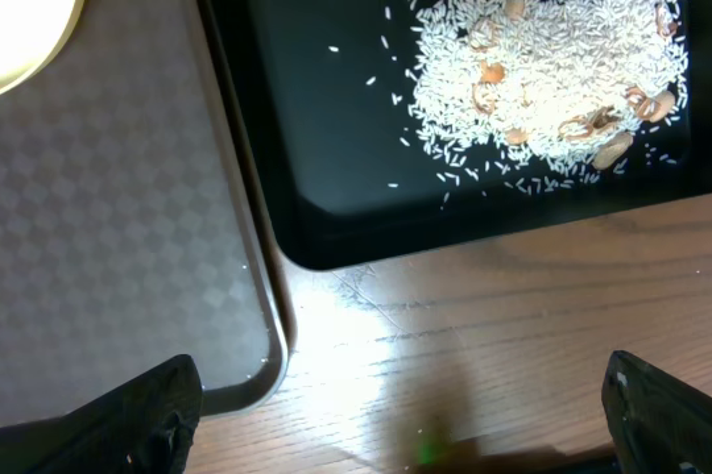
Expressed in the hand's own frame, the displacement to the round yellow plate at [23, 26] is 20.5 cm to the left, 7.8 cm up and 18.7 cm forward.
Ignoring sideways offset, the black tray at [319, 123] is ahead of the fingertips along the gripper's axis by 19.0 cm.
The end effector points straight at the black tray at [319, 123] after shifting 4.5 cm to the left and 2.6 cm up.
